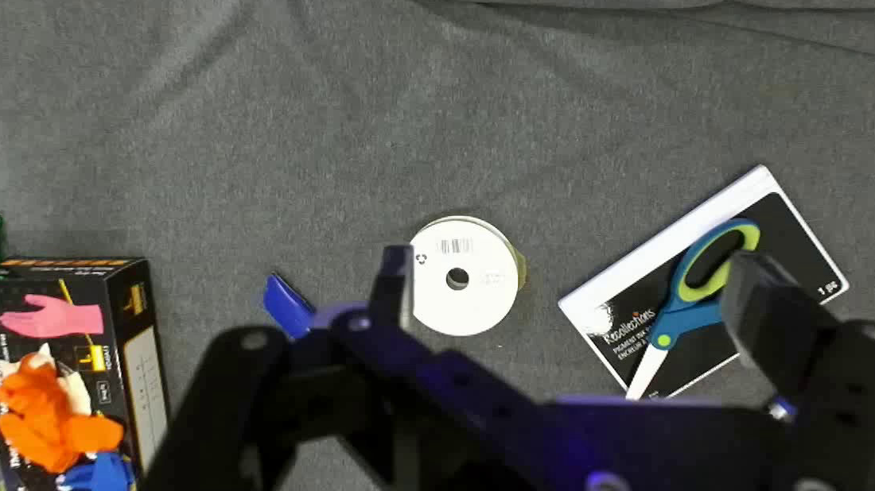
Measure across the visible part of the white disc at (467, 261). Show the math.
Actual size ~ 10.4 cm
Edge pixels: (467, 216), (469, 335)
Size in pixels = sqrt((469 - 467)**2 + (335 - 216)**2) = 119 px
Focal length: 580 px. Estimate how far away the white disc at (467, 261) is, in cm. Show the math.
Distance from the camera = focal length * actual size / size in pixels = 580 * 10.4 / 119 = 50.7 cm
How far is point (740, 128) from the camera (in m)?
0.455
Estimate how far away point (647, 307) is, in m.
0.477
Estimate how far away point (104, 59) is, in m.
0.489
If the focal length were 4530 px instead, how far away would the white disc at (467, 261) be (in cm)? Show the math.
Distance from the camera = focal length * actual size / size in pixels = 4530 * 10.4 / 119 = 395.9 cm
